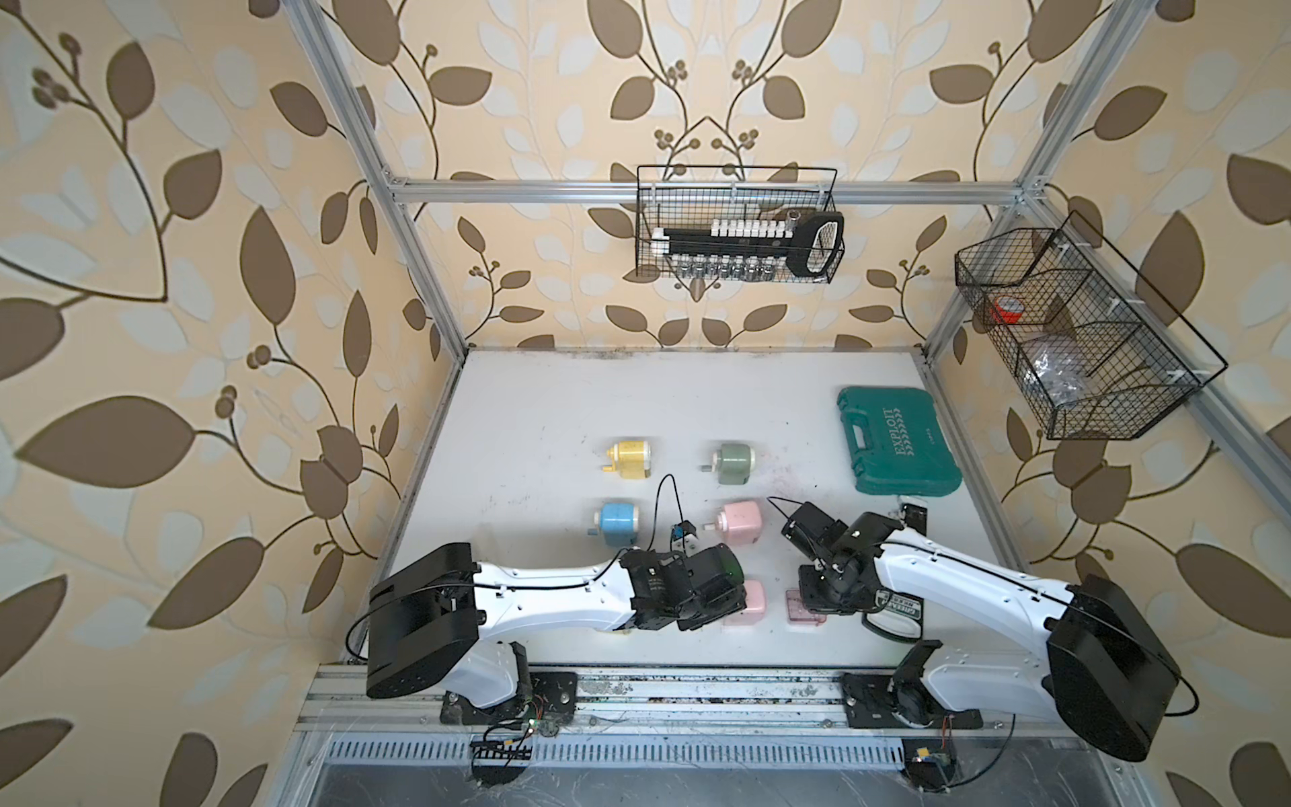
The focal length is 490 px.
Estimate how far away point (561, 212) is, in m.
0.987
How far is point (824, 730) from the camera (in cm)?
73.1
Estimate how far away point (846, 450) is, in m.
1.042
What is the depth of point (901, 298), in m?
1.145
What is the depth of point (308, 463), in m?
0.752
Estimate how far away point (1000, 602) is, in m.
0.474
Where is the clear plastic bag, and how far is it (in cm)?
(1046, 372), 71.4 cm
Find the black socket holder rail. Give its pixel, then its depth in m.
(811, 240), 0.844 m
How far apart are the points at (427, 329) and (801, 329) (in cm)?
88.4
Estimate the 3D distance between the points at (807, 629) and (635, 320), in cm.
75.0
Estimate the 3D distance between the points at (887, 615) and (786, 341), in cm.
66.2
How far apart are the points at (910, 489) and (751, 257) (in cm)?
53.9
